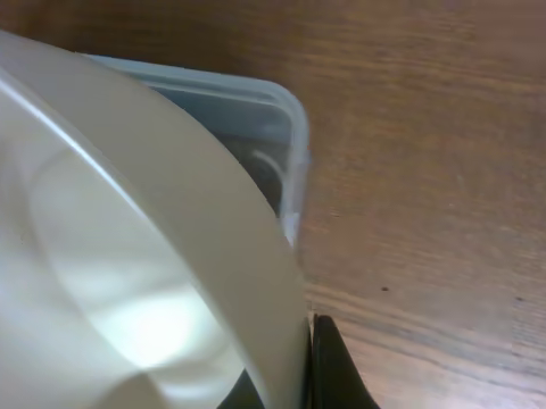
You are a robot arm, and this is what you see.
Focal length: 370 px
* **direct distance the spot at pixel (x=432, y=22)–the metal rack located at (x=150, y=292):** no metal rack in view
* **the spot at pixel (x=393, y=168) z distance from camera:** 23.1 centimetres
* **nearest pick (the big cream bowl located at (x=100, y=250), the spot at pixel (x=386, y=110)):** the big cream bowl located at (x=100, y=250)
